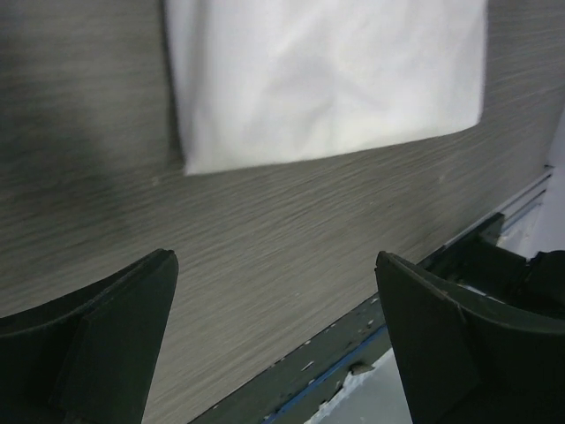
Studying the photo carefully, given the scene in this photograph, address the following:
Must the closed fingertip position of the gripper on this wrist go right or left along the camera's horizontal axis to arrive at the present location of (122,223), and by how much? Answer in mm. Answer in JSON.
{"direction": "left", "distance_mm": 69}

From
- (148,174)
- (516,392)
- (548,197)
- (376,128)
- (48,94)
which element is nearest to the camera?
(516,392)

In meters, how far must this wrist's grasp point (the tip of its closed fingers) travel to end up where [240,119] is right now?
0.063

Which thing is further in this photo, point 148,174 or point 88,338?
point 148,174

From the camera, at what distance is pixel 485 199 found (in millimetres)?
446

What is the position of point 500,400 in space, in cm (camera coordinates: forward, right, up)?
(6.9, 4.4, -3.8)

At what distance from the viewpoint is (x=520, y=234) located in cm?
62.6

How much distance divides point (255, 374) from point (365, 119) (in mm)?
199

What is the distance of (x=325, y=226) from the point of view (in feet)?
0.822

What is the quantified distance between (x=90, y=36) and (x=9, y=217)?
0.073m

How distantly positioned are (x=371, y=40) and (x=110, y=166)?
0.141 m

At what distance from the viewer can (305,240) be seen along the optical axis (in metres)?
0.243

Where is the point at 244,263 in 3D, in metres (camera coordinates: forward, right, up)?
(0.213, -0.024, -0.031)

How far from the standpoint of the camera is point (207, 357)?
22.2 cm

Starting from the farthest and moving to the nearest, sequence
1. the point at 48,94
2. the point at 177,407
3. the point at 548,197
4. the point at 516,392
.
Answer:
1. the point at 548,197
2. the point at 177,407
3. the point at 48,94
4. the point at 516,392

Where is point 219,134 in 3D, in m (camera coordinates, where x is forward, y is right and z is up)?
(0.153, -0.028, 0.035)

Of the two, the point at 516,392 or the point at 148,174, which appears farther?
the point at 148,174

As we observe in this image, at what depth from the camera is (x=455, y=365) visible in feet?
0.273

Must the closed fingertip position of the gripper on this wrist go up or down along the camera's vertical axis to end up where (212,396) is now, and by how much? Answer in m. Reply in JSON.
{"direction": "down", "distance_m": 0.108}

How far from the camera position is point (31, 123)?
12.1cm

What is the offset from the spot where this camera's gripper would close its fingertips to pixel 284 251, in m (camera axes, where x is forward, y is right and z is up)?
(0.083, 0.004, -0.007)

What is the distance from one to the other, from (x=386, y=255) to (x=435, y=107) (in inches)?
5.10

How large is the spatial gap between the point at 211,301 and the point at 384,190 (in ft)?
0.536

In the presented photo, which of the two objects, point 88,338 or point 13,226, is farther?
point 13,226

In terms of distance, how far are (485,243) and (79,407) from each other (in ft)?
1.579

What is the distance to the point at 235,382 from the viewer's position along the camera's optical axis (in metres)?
0.250

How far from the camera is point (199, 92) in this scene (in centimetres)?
15.0
